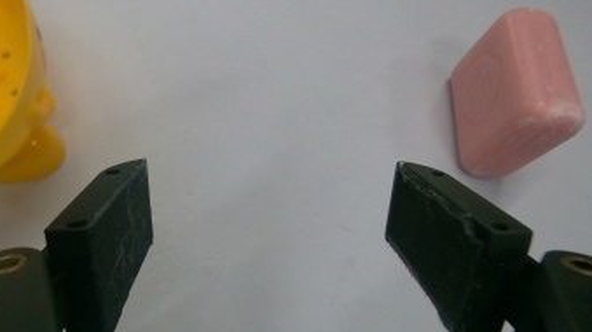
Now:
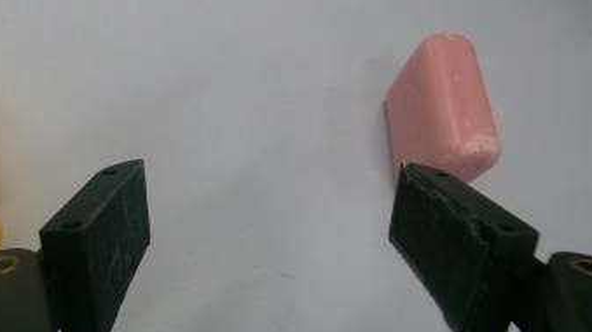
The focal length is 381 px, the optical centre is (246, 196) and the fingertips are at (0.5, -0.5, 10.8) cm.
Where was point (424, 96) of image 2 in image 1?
[502, 65]
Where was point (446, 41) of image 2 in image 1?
[529, 15]
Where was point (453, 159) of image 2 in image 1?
[535, 123]
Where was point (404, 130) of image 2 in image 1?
[474, 101]
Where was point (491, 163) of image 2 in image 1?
[574, 130]
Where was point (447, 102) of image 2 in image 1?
[530, 69]
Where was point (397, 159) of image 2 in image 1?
[462, 132]
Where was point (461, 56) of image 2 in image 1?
[545, 29]
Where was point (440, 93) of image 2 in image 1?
[522, 61]
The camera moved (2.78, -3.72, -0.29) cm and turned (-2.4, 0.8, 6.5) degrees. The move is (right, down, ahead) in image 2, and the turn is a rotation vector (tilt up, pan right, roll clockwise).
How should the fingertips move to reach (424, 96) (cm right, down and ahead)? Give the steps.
Match in image 1: (502, 65)
Lens distortion: small
With the camera's turn undone = (502, 65) rotated by (2.4, -0.8, -6.5) degrees = (481, 20)
Disparity in y = 20 - 96 = -76 px
Pixels from centre = 20 - 196 = -176 px
Depth = (focal length × move down - pixels from centre × move ahead) / disparity = (381 × (-3.72) - (-176) × (-0.29)) / (-76) = (-1417.32 - 51.04) / (-76) = -1468.36 / (-76) = 19.3 cm
Right of the camera = (x - centre x) × depth / focal length = (424 - 246) × 19.3 / 381 = 9.0 cm
Down from the camera = (y - centre y) × depth / focal length = (96 - 196) × 19.3 / 381 = -5.1 cm
From the fingertips = (right, down, depth) - fingertips = (9.0, -5.1, 19.3) - (0.5, -0.5, 10.8) = (8.5, -4.6, 8.5) cm
Between the fingers? no
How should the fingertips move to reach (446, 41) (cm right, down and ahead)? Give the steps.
Match in image 1: (529, 15)
Lens distortion: small
With the camera's turn undone = (529, 15) rotated by (2.4, -0.8, -6.5) degrees = (504, -34)
Disparity in y = -34 - 41 = -75 px
Pixels from centre = -34 - 196 = -230 px
Depth = (focal length × move down - pixels from centre × move ahead) / disparity = (381 × (-3.72) - (-230) × (-0.29)) / (-75) = (-1417.32 - 66.7) / (-75) = -1484.02 / (-75) = 19.8 cm
Right of the camera ≈ 10.5 cm
Down from the camera ≈ -8.2 cm
From the fingertips = (right, down, depth) - fingertips = (10.5, -8.2, 19.8) - (0.5, -0.5, 10.8) = (10.0, -7.7, 9.0) cm
Between the fingers? no
